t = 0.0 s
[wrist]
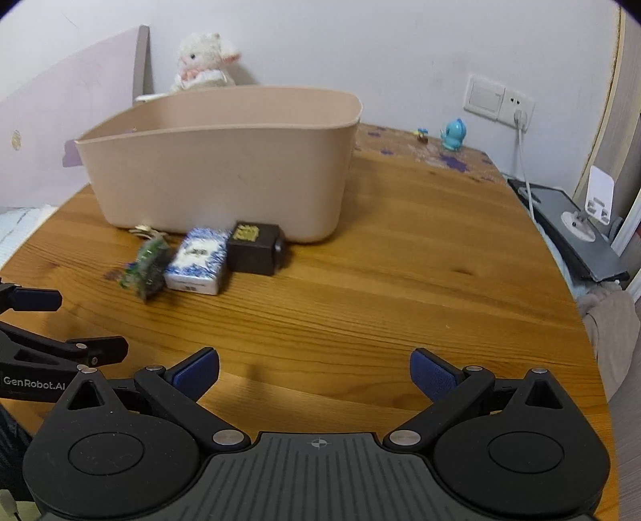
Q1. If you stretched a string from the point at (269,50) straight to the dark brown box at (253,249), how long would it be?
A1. That's roughly 57.1cm.

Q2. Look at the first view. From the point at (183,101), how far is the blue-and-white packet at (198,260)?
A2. Approximately 28.3cm.

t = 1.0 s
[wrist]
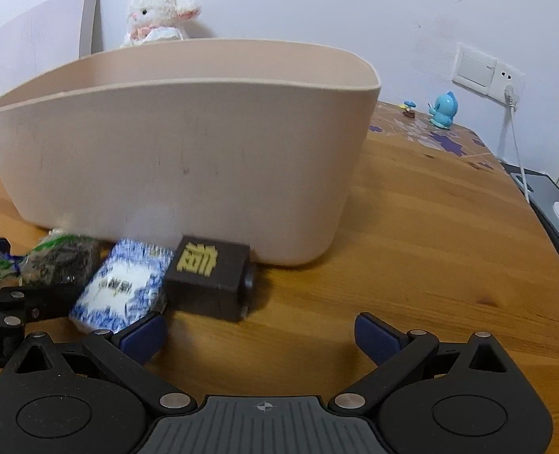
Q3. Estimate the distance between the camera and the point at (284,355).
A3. The point at (284,355) sits about 14.6cm away.

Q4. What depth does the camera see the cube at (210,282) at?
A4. Roughly 14.0cm.

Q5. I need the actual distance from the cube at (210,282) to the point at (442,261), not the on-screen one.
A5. Estimated: 17.7cm.

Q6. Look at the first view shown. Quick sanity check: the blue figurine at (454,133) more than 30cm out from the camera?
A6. yes

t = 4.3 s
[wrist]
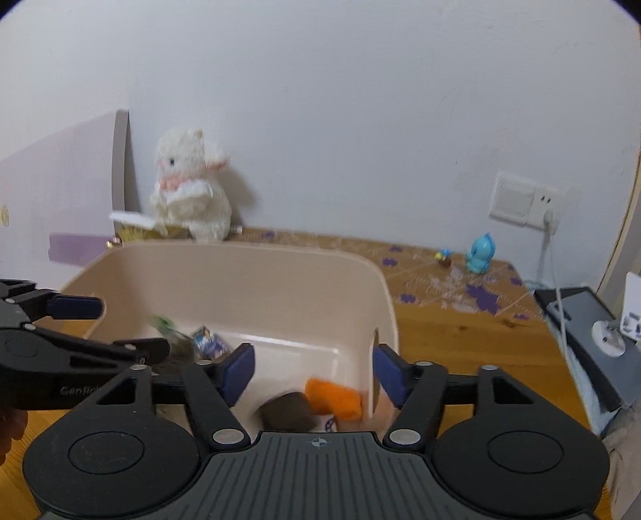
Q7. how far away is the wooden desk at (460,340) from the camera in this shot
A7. Looks like 35.0cm.

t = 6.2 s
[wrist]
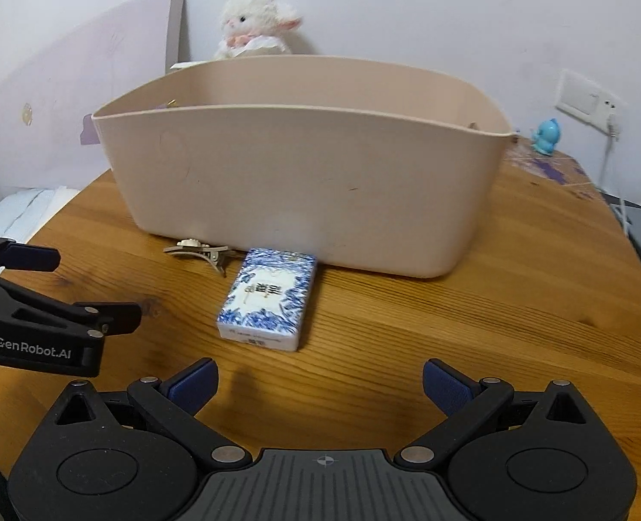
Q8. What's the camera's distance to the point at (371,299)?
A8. Close to 21.1cm.

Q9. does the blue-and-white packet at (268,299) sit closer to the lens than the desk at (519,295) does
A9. yes

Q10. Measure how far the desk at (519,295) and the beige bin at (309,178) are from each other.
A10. 18.1cm

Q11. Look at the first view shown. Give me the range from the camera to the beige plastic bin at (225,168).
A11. I'd say 21.3cm.

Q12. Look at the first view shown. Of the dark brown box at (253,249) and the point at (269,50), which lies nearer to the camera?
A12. The dark brown box at (253,249).

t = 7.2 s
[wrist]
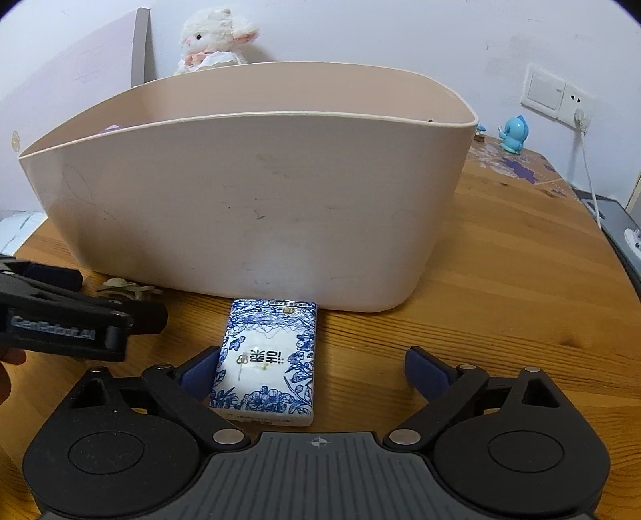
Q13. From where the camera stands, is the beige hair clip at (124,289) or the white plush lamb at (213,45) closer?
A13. The nearer one is the beige hair clip.

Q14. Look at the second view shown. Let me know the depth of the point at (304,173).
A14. Its depth is about 13.1cm.

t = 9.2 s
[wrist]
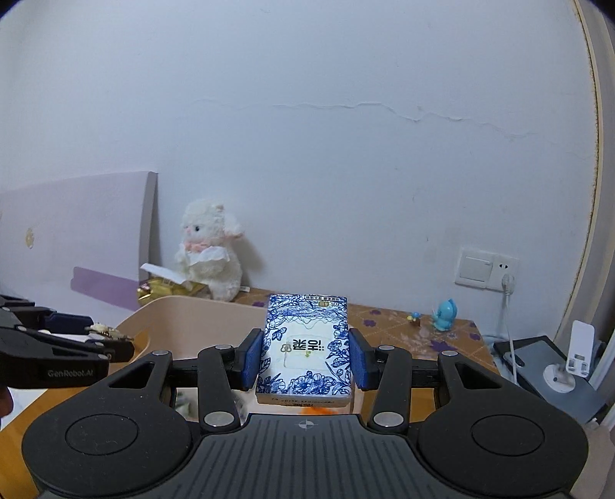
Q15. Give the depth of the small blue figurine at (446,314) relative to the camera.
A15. Around 56.1cm.

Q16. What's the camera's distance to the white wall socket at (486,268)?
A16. Roughly 58.3cm from the viewpoint.

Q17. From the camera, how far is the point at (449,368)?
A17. Maybe 7.8cm.

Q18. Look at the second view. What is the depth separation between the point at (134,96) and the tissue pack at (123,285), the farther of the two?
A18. Close to 3.9cm.

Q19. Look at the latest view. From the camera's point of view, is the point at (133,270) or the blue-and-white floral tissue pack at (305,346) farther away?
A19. My answer is the point at (133,270).

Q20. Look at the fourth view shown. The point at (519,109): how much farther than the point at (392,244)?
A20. Approximately 29.3cm.

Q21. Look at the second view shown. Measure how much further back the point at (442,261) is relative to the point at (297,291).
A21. I'd say 3.0cm.

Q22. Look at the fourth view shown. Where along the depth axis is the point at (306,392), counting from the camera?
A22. Its depth is about 16.3cm.

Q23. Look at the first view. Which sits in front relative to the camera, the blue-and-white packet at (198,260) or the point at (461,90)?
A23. Should be the blue-and-white packet at (198,260).

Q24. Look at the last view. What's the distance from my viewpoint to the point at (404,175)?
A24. Looks like 56.4cm.

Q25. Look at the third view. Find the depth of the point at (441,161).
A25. Its depth is about 47.6cm.

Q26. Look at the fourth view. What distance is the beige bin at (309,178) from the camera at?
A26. Depth: 16.6cm.

